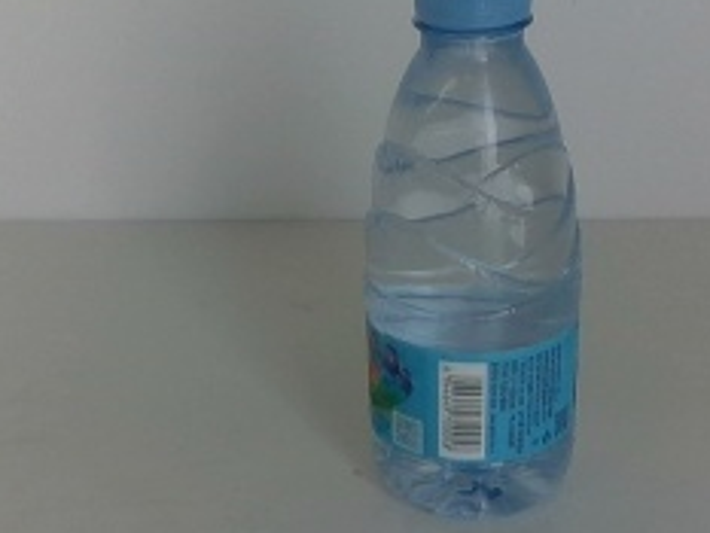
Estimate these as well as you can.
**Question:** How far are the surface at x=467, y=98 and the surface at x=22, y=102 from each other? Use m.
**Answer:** Around 0.316 metres.

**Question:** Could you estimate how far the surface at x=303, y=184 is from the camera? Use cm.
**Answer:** It's roughly 63.3 centimetres from the lens.

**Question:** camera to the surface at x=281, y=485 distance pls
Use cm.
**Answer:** 43.9 centimetres.

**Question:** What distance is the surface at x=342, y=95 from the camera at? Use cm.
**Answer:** Estimated at 61.3 centimetres.

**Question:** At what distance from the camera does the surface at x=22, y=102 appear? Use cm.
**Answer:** I'd estimate 62.2 centimetres.

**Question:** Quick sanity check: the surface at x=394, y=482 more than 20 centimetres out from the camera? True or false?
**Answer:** true

